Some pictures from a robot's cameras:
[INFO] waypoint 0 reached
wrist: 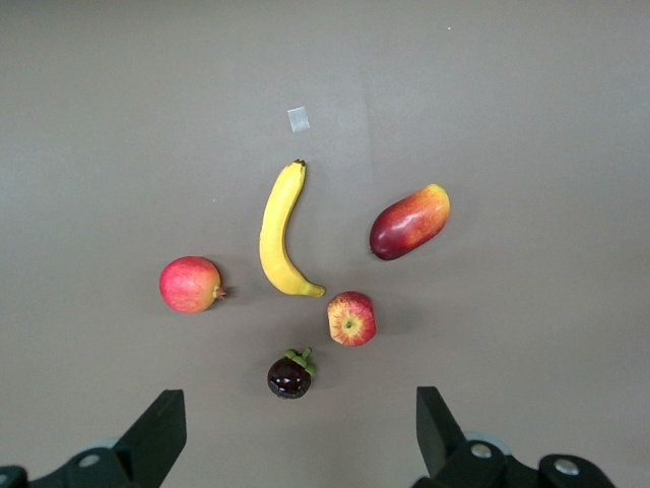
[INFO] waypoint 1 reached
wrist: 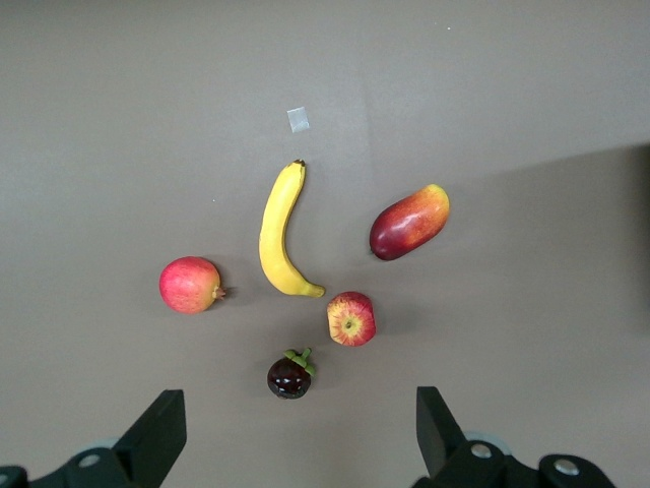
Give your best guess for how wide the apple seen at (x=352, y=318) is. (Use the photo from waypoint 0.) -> approximately 6.1 centimeters
